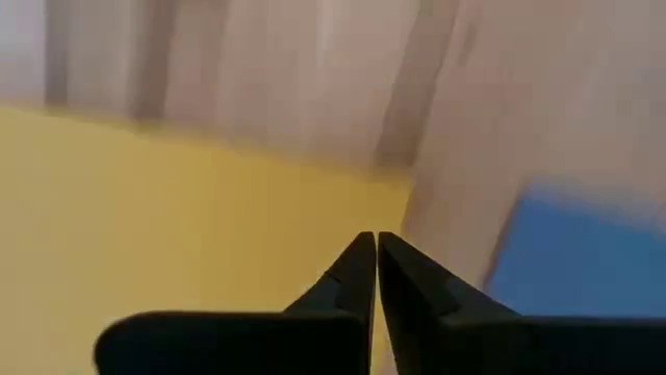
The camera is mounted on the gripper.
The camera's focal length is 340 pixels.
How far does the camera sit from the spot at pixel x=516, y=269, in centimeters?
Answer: about 13.6 centimeters
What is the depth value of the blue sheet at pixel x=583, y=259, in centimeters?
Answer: about 13.2 centimeters
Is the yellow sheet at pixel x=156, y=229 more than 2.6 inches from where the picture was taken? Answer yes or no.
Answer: yes
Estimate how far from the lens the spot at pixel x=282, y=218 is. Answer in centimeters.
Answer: about 14.9 centimeters
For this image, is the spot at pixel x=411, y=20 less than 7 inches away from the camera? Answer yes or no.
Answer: yes
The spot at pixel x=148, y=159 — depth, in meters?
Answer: about 0.155 meters
